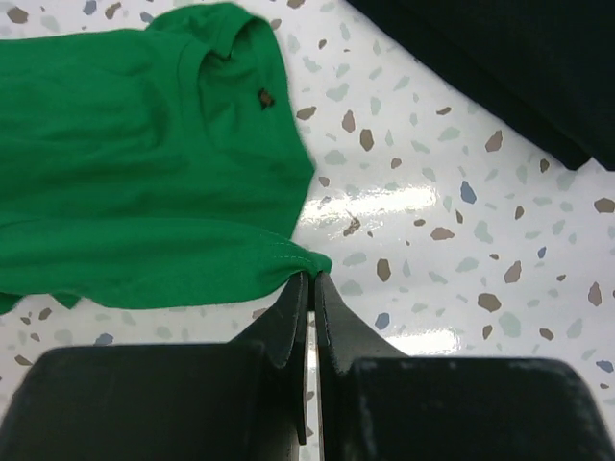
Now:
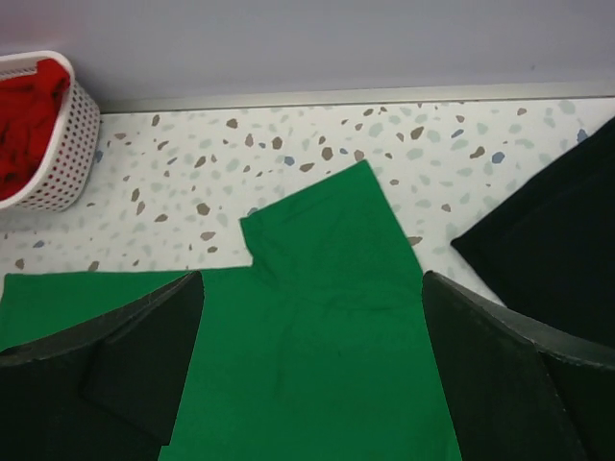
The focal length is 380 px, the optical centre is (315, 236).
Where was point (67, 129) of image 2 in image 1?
out of view
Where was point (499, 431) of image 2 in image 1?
on the gripper
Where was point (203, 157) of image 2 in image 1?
out of view
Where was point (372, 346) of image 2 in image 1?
[274, 128]
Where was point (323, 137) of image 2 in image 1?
out of view
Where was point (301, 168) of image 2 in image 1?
out of view
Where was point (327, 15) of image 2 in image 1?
out of view
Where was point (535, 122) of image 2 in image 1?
out of view
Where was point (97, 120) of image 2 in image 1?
out of view
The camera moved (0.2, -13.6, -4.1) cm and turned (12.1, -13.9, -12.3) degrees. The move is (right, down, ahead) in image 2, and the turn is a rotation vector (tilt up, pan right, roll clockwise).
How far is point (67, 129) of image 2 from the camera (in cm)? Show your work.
Same point in image 1: out of view, so can't triangulate
Depth by eye ~ 50.0 cm
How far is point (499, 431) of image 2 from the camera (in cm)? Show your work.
Same point in image 1: it moves with the camera, so can't triangulate
Depth by eye ~ 8.8 cm
